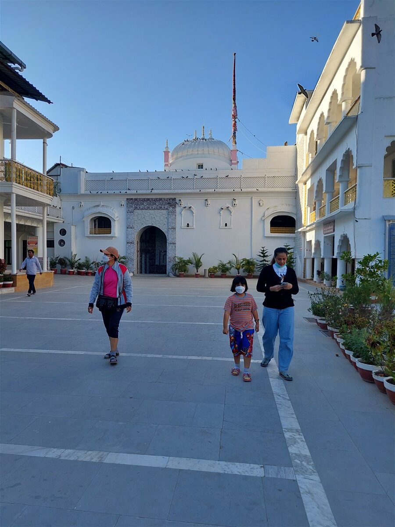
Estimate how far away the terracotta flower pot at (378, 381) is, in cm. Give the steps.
Endpoints: (380, 369), (381, 392)
Physical span ≈ 26.5 cm
Span in the image = √((381 - 380)² + (392 - 369)²) = 23 px
Focal length ≈ 340 px
Depth = focal length × physical span / span in the image = 340 × 26.5 / 23 = 391.7 cm
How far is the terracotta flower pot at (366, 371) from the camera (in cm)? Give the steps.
Endpoints: (356, 361), (375, 369)
Physical span ≈ 25.9 cm
Span in the image = √((375 - 356)² + (369 - 361)²) = 21 px
Depth = focal length × physical span / span in the image = 340 × 25.9 / 21 = 419.3 cm
